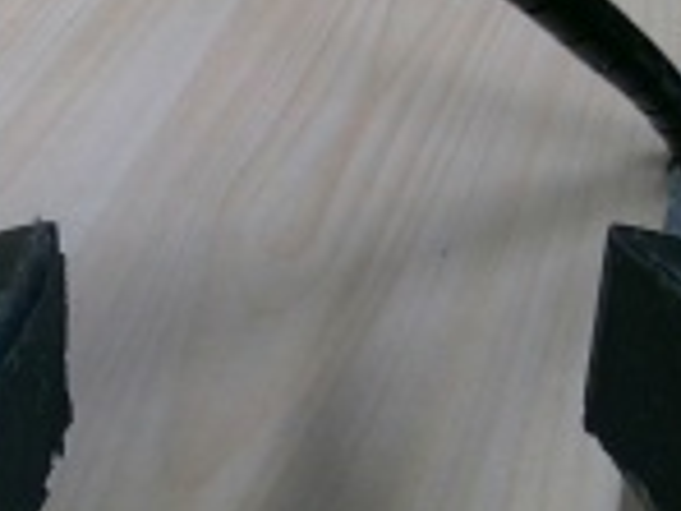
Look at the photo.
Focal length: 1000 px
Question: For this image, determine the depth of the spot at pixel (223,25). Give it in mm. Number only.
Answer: 229

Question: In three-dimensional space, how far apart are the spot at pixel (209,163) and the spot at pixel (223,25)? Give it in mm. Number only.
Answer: 43

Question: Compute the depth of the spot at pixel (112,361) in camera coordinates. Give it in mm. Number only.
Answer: 172

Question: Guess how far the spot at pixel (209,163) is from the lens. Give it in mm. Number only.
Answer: 204

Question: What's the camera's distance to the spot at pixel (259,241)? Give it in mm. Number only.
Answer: 194

